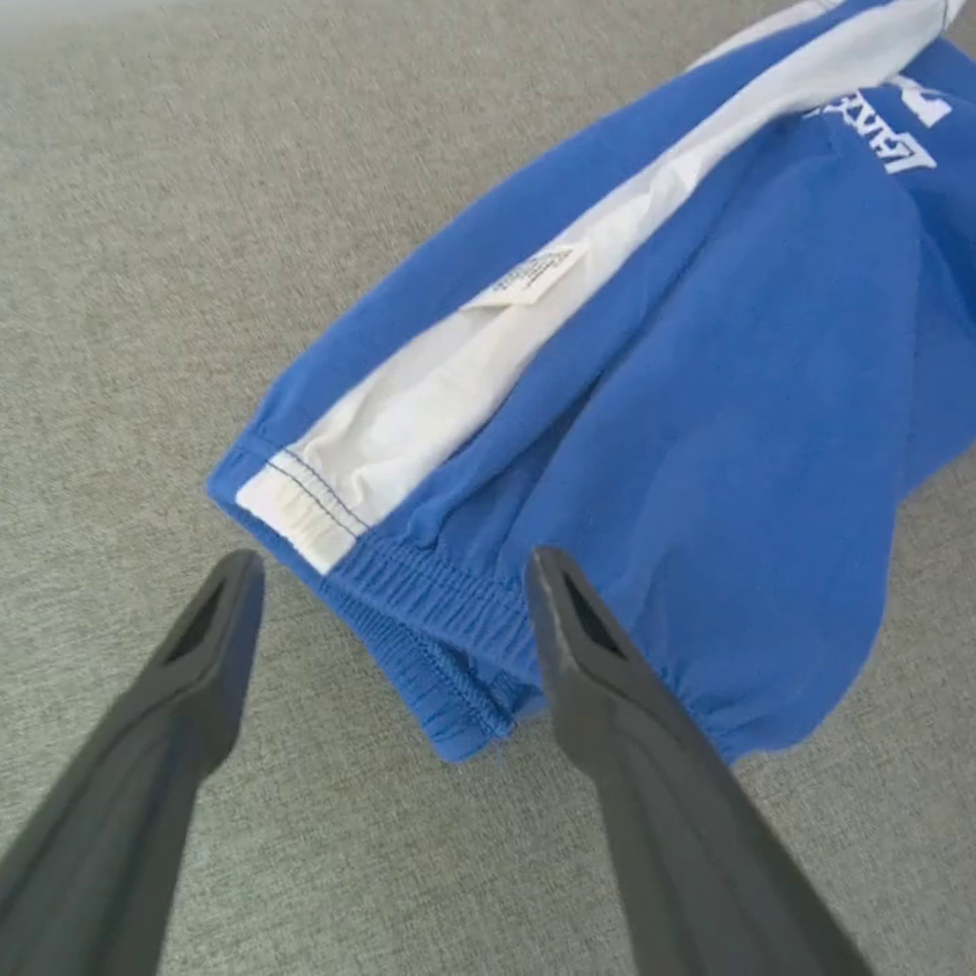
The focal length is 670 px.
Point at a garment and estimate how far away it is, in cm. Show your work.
Pixel: (656, 381)
Edges: (518, 172), (886, 587)
Span in the image = sqrt((886 - 518)^2 + (587 - 172)^2) = 555 px
Real span: about 15.3 cm
Distance from the camera = focal length * real span / span in the image = 670 * 15.3 / 555 = 18.5 cm
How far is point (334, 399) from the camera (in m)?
0.17
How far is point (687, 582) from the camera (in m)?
0.16
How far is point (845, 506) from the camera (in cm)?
17.6
